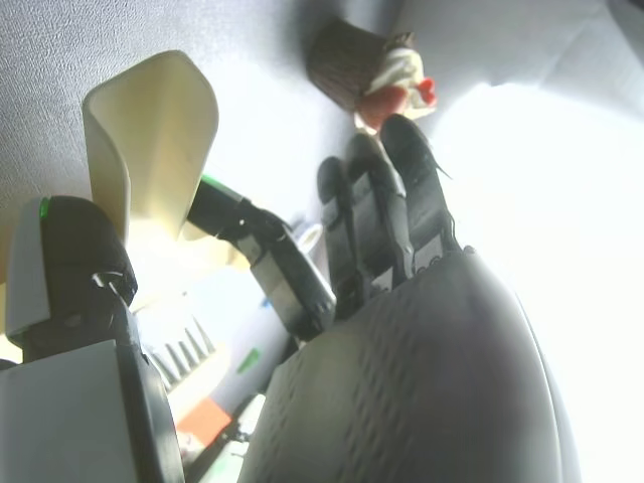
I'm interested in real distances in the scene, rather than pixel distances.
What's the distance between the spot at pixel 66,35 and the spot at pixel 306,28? 12.7 centimeters.
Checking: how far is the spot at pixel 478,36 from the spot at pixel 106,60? 22.9 centimeters.
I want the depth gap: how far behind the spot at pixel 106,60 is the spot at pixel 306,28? 7.1 centimeters.
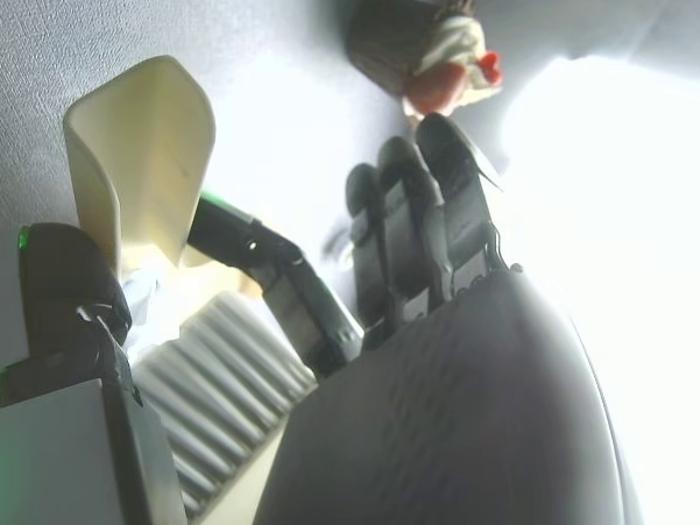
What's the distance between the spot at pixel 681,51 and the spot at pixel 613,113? 5.1 centimeters.
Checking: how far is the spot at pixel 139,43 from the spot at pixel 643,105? 26.7 centimeters.
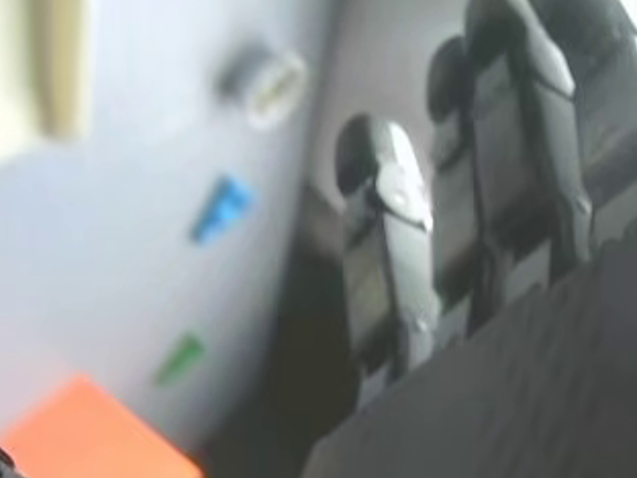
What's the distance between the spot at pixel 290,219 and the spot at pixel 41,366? 23.2 centimeters.
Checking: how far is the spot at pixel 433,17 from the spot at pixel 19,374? 29.4 centimeters.
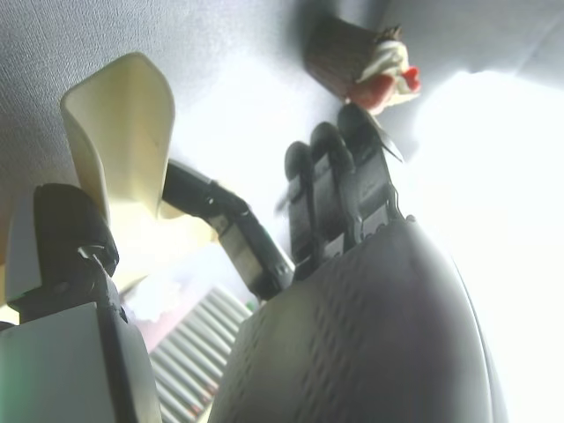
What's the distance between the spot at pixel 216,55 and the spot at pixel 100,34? 6.0 centimeters.
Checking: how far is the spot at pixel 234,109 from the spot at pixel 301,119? 9.1 centimeters.
